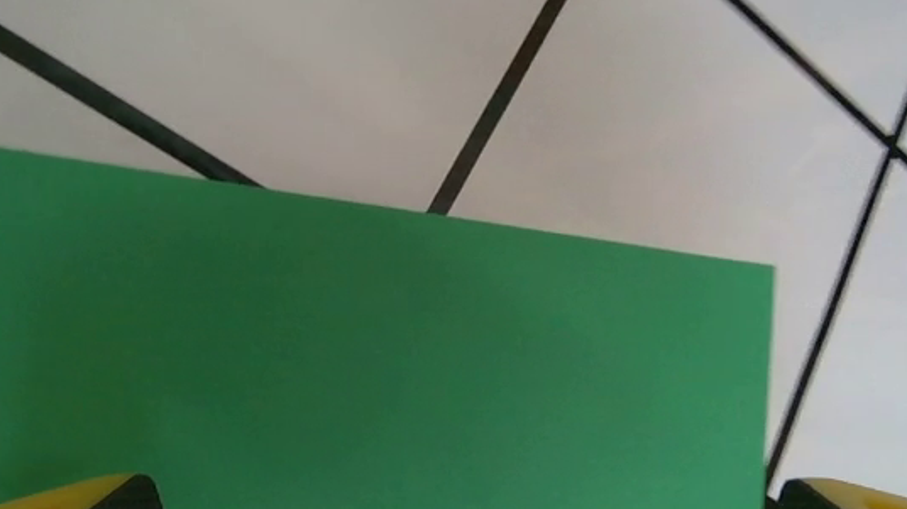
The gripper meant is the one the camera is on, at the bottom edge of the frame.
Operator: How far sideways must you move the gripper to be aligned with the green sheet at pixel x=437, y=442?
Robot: left 0.6 cm
